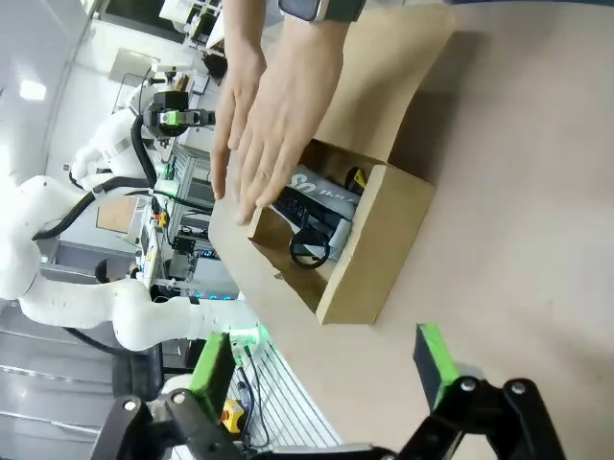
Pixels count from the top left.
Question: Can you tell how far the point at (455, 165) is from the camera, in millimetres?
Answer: 302 millimetres

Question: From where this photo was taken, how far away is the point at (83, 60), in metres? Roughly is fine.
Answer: 3.37 metres

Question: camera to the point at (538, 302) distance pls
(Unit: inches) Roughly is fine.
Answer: 9 inches

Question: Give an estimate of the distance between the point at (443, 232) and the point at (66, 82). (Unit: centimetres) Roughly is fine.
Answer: 484 centimetres

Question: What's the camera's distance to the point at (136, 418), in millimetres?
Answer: 85 millimetres

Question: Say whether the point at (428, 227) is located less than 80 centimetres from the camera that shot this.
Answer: Yes

